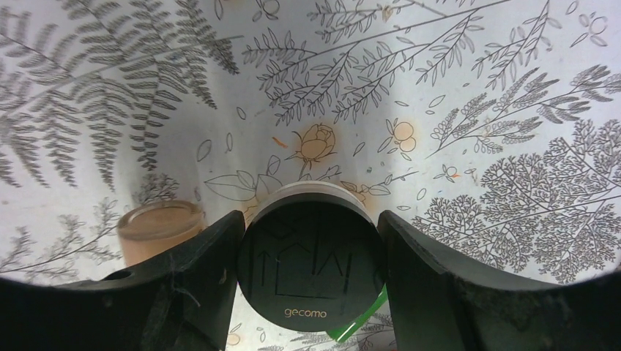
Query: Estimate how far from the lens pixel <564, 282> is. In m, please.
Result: 0.206 metres
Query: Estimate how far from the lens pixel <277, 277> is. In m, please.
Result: 0.130 metres
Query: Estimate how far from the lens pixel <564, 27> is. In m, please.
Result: 0.152 metres
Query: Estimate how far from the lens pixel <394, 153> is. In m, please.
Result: 0.165 metres
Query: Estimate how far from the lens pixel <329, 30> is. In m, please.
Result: 0.143 metres
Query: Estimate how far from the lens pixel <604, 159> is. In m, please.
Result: 0.178 metres
